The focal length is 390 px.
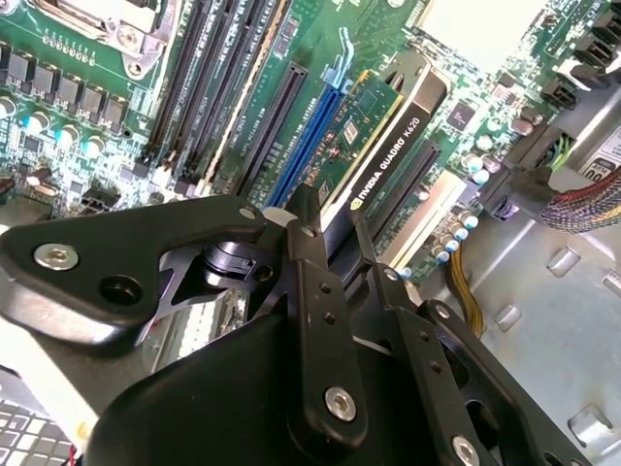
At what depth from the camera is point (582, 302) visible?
0.543 ft

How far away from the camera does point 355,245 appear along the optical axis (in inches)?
5.39

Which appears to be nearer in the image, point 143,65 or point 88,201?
point 143,65

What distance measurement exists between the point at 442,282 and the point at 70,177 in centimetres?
22.3

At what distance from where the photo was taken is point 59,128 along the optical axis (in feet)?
0.620

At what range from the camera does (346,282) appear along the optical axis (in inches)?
5.16

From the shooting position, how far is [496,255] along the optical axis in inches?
8.58

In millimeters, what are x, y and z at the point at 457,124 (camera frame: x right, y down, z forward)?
(78, -57, 202)

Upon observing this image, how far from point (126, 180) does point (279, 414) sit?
7.06 inches

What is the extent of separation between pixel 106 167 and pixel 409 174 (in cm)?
16.1

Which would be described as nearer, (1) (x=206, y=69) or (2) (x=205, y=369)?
(2) (x=205, y=369)

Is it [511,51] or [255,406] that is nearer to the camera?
[255,406]

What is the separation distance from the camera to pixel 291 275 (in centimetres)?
9.4

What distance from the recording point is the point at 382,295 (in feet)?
0.364

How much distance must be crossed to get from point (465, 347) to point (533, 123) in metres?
0.145

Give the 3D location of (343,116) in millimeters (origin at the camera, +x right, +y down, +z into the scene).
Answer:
(16, -54, 178)

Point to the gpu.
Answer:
(393, 136)

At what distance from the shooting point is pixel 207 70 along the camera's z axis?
0.590 ft
